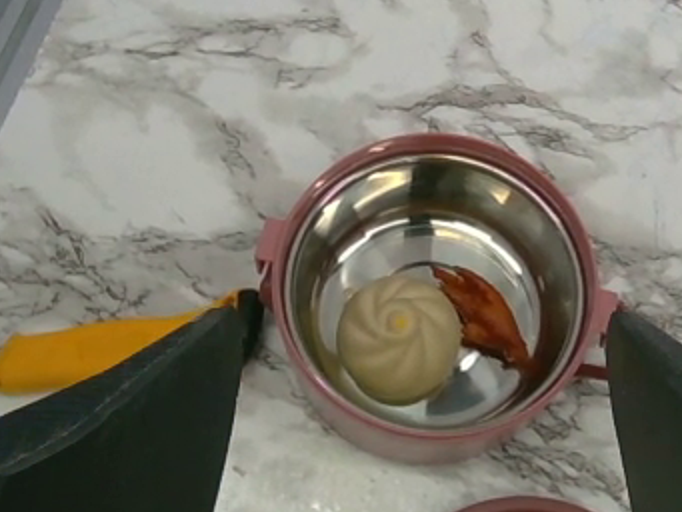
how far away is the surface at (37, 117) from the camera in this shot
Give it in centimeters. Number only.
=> 46
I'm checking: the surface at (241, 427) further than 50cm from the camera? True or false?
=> false
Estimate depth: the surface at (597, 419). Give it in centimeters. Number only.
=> 38
